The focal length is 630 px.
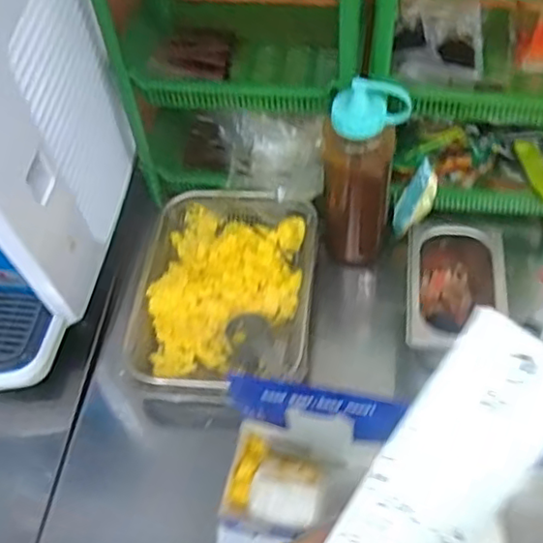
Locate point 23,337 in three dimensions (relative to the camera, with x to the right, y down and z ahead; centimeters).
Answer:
(-28.0, 8.3, 74.0)

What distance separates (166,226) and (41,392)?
0.873 feet

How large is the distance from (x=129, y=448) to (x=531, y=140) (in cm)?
78.7

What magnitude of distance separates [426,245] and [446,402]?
47.6cm

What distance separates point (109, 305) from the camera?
856mm

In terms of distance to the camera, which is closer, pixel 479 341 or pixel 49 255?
pixel 479 341

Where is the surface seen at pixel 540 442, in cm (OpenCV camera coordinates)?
(15.2, 9.7, 33.0)

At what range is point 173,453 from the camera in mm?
1060

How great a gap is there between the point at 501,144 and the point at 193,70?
44.6cm

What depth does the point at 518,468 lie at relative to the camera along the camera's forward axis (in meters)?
0.334

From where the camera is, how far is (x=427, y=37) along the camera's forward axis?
2.736 feet

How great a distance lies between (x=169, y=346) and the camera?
776mm

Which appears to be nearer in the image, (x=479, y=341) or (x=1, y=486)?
(x=479, y=341)

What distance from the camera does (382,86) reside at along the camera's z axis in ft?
2.317

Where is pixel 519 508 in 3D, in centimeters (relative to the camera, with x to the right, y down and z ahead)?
(26.2, 25.1, 60.7)

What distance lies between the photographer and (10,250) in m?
0.660

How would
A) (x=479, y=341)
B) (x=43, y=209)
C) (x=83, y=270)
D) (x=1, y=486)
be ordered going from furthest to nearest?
(x=1, y=486) > (x=83, y=270) > (x=43, y=209) > (x=479, y=341)

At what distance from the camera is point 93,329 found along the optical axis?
82.9 centimetres

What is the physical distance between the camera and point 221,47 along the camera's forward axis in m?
0.868

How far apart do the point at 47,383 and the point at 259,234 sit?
0.327 meters

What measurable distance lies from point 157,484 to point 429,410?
834 mm

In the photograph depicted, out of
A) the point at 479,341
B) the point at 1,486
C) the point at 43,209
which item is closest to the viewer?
the point at 479,341

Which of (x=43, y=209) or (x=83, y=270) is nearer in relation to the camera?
(x=43, y=209)
